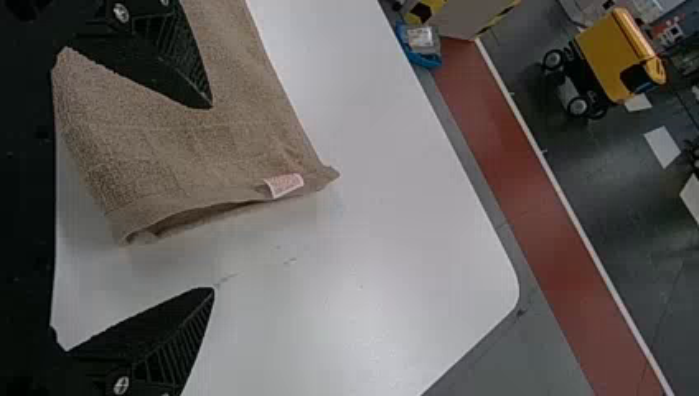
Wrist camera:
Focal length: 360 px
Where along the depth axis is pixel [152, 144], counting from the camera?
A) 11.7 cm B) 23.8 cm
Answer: B
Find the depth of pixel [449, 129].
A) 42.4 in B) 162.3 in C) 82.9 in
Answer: C
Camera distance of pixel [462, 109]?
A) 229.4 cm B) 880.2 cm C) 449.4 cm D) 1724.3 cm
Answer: A
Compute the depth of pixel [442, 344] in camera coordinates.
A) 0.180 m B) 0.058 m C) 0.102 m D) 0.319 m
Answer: D
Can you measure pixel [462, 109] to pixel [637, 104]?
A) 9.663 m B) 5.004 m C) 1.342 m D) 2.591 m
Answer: B
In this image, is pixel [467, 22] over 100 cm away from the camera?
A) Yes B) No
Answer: A
